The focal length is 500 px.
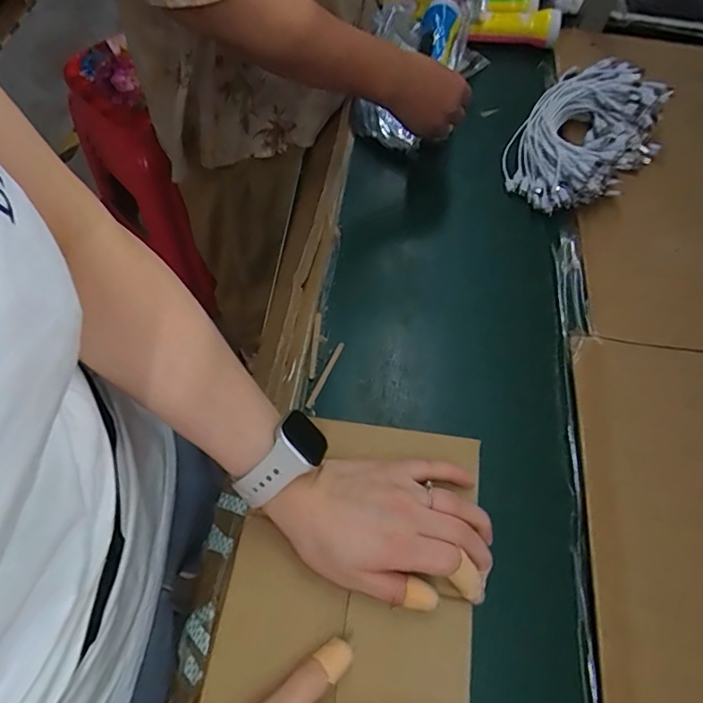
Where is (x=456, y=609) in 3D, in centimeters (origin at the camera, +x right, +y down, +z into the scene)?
(7.0, 17.3, 33.8)

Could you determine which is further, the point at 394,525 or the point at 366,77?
the point at 366,77

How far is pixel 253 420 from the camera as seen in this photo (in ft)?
1.102

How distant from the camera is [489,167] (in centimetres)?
69.1

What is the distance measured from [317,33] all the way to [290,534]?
458mm

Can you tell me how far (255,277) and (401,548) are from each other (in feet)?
1.964

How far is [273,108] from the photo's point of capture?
0.635 m

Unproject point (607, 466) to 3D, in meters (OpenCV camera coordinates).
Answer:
(0.284, 0.128, 0.559)

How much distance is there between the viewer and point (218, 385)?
33.2cm

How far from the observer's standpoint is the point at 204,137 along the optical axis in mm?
650

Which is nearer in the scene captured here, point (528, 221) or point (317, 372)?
point (317, 372)

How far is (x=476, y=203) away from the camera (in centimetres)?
68.3

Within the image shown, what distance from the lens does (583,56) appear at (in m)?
0.742

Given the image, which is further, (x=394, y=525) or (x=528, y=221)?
(x=528, y=221)

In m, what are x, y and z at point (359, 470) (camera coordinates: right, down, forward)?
(0.006, 0.086, 0.366)

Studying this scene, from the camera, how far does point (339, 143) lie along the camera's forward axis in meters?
0.687

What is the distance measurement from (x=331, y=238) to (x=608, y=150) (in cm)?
33.6

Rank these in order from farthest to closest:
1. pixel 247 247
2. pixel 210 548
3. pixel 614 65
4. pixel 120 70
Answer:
1. pixel 120 70
2. pixel 247 247
3. pixel 614 65
4. pixel 210 548

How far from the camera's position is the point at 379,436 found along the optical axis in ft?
1.290

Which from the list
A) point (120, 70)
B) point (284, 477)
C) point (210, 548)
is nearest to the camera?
point (284, 477)

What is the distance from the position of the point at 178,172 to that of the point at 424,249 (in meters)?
0.353

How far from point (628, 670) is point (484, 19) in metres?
0.899

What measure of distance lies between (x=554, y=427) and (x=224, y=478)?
0.343 meters
